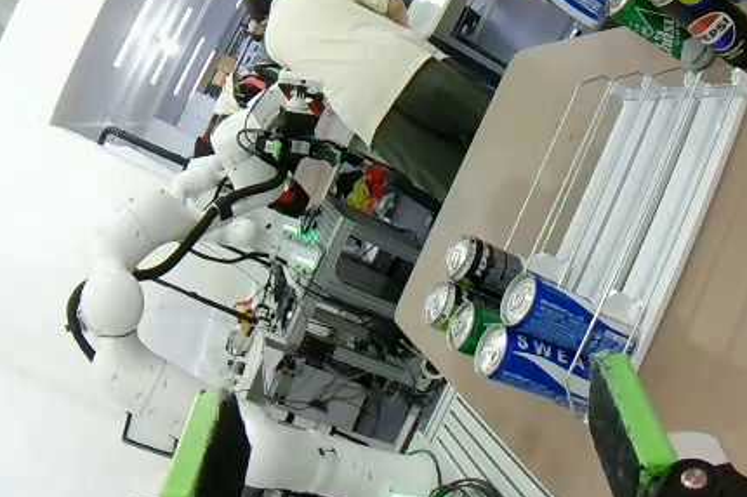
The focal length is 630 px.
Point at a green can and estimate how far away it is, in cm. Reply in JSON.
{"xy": [629, 7], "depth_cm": 64.0}
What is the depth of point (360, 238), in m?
2.948
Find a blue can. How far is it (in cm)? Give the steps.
Location: (522, 362)
Opposite edges: (527, 391), (545, 343)
Size in the image = sqrt((545 - 527)^2 + (391 - 343)^2) = 51 px
True size: about 4.8 cm
Distance from the camera = focal length * true size / size in the image = 630 * 4.8 / 51 = 59.3 cm
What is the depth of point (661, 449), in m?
0.106
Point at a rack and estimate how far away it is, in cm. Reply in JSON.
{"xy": [650, 159], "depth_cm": 70.2}
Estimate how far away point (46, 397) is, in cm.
354.0
